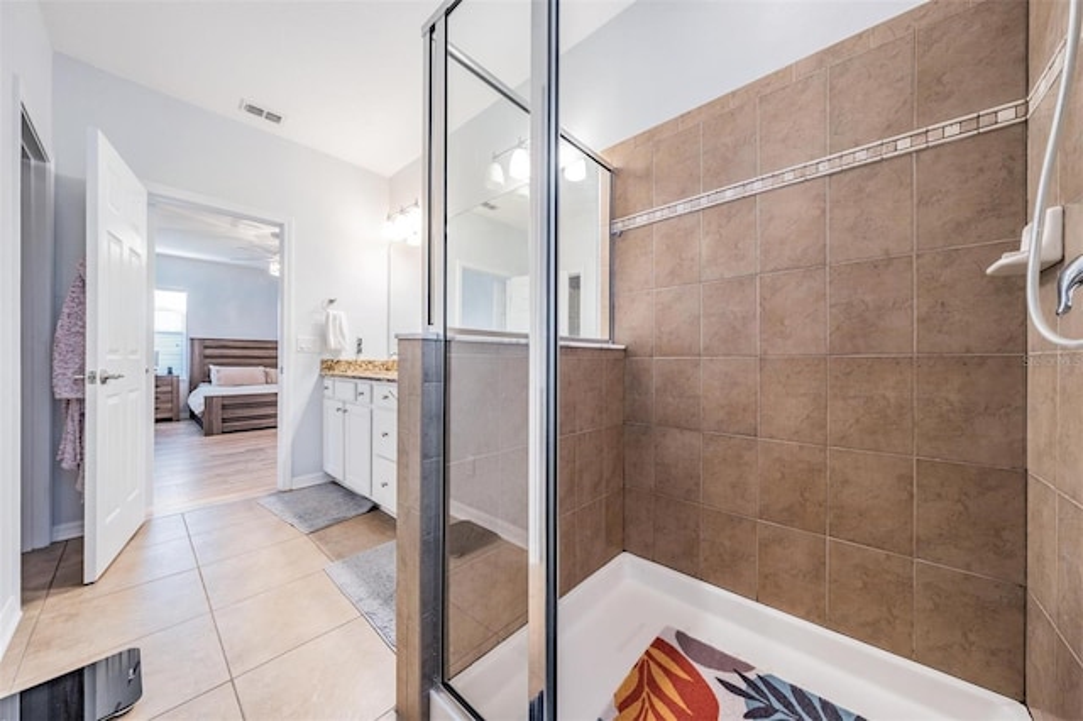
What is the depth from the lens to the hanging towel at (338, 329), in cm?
308.4
